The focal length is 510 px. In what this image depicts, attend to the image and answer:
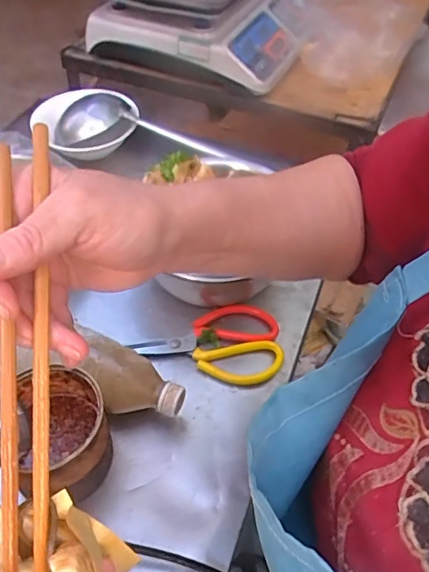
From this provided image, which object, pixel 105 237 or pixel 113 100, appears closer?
pixel 105 237

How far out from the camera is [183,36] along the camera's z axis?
79.2cm

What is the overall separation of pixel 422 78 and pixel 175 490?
42.72 inches

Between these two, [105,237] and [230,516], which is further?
[230,516]

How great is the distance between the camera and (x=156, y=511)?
470 millimetres

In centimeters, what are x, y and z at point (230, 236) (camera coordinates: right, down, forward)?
(0.9, -2.9, 30.2)

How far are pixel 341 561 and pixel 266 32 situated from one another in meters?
0.83

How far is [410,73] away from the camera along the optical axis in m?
1.18

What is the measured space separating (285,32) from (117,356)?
0.65m

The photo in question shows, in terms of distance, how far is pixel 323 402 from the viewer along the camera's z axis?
267mm

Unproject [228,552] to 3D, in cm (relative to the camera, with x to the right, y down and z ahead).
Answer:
(1.2, 24.1, 45.8)

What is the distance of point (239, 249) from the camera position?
31.3 centimetres

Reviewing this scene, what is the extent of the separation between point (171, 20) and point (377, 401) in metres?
0.70

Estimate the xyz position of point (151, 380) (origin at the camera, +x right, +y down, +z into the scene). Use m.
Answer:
(-0.063, 0.094, 0.510)

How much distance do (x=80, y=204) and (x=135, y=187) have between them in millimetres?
35

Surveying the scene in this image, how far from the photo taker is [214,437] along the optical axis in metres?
0.53

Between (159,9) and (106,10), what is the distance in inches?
4.81

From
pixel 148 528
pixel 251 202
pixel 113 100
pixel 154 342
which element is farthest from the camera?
pixel 113 100

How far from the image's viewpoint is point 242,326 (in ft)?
2.01

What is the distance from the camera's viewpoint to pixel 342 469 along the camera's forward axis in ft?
0.90

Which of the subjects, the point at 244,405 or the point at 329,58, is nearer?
the point at 244,405

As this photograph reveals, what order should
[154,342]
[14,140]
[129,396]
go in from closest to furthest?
1. [129,396]
2. [154,342]
3. [14,140]

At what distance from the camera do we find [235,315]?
2.029 feet
